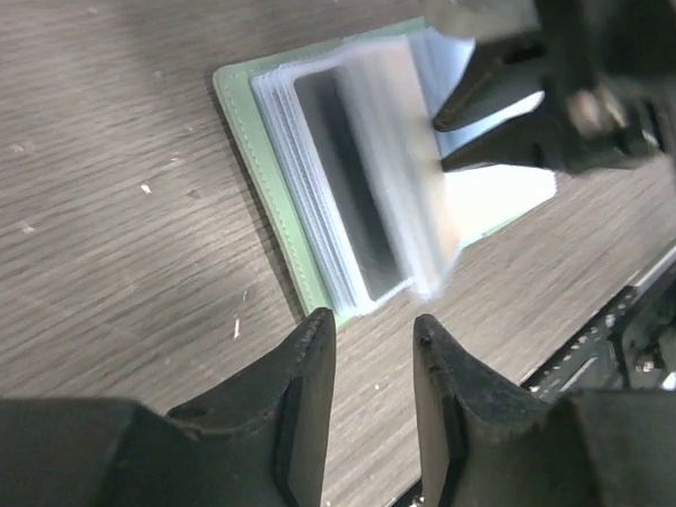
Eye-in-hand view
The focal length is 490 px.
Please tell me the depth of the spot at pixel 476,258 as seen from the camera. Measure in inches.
9.6 in
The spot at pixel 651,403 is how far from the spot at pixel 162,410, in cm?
16.7 cm
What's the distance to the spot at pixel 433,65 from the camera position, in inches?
8.1 in
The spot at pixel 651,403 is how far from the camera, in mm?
32 mm
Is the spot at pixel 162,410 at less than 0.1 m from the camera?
no
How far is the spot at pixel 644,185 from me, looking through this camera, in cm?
32.5 cm
